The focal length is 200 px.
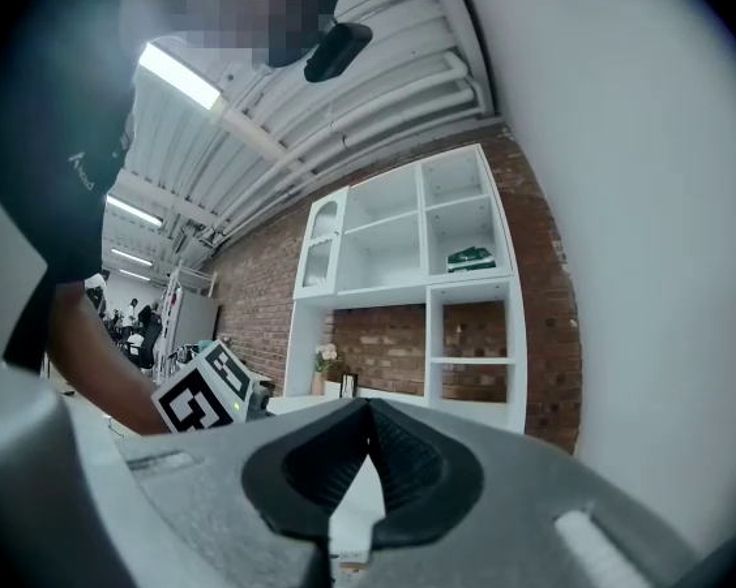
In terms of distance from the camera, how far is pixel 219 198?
99.34 inches

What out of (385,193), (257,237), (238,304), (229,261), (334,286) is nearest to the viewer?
(334,286)

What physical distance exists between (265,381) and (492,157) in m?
2.44

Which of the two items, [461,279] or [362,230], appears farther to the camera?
[362,230]

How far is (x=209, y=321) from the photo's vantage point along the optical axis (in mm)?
2365

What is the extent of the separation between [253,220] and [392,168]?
2.13m

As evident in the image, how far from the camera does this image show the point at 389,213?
120.1 centimetres

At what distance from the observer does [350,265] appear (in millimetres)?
1020

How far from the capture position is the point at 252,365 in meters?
1.69

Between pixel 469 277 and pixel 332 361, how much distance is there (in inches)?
33.45

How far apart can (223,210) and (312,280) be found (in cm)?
311.0

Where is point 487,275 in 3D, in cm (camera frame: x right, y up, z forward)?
(39.0, 6.0, 58.3)

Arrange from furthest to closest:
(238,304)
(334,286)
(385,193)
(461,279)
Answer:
1. (238,304)
2. (385,193)
3. (334,286)
4. (461,279)

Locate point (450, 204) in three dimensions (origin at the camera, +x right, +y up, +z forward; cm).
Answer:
(33.6, 36.8, 72.5)

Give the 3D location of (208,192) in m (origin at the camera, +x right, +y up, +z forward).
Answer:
(-2.472, 1.575, 2.362)

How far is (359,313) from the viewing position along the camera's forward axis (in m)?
1.21

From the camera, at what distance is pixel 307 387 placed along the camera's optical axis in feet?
3.42

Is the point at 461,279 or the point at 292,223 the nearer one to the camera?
the point at 461,279

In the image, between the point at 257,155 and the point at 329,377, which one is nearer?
the point at 329,377

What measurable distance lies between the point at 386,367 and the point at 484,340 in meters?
0.51

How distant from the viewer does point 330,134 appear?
4.322 feet

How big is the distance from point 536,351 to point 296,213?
2330 mm

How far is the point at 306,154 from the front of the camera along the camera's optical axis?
161.8cm
